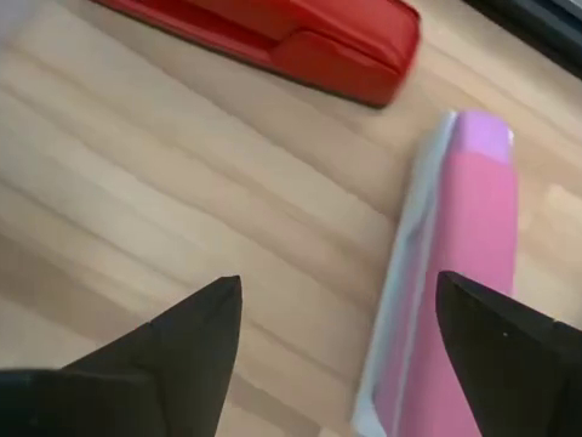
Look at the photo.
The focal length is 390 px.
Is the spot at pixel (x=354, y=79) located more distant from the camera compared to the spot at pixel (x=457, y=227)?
yes
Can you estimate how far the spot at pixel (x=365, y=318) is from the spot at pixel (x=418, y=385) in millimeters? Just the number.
68
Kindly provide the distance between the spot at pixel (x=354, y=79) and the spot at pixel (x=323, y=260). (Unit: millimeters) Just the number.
93
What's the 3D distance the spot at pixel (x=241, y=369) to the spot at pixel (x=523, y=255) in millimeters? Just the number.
168
